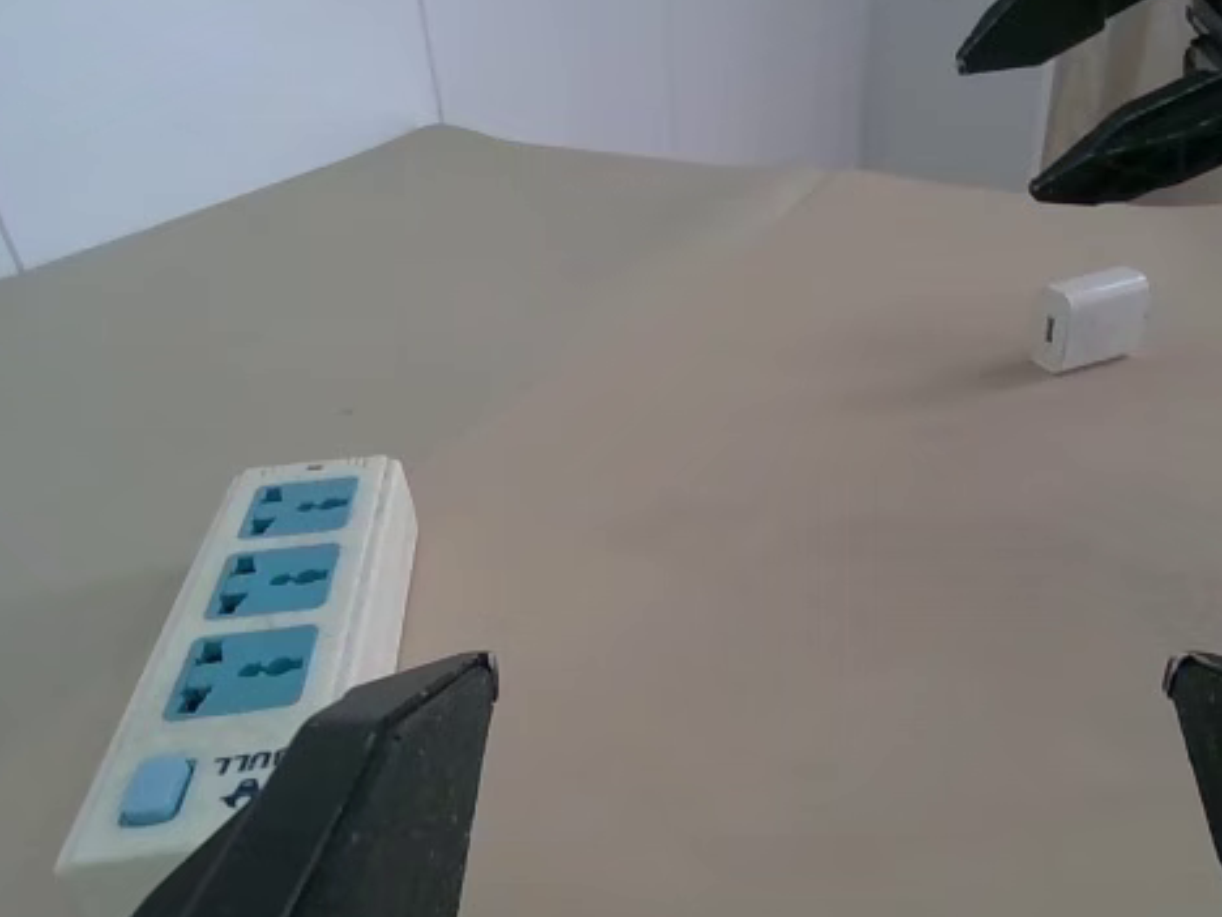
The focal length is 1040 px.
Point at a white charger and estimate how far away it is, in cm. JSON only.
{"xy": [1090, 317], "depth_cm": 45.0}
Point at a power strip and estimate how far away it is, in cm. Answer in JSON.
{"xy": [285, 617], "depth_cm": 27.2}
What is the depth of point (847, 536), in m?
0.361
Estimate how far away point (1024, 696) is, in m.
0.291
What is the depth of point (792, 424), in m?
0.428
